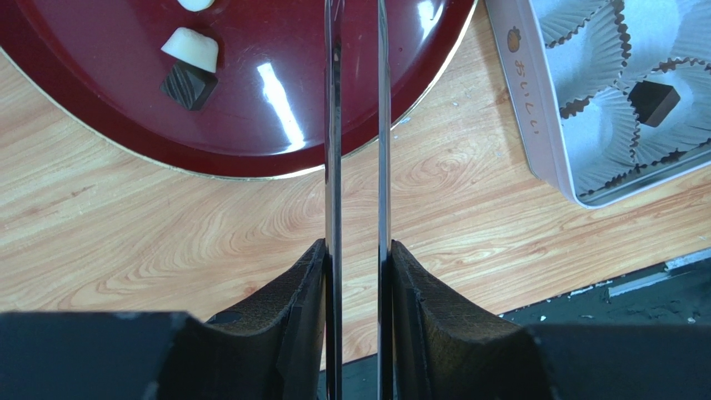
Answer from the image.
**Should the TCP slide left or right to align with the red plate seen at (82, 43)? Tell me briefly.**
I'd say left.

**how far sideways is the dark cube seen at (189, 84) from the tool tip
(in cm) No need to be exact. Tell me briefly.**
It comes to 11 cm left.

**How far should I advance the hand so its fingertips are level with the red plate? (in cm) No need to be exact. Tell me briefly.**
Roughly 15 cm.

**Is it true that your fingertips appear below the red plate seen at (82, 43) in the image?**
Yes.

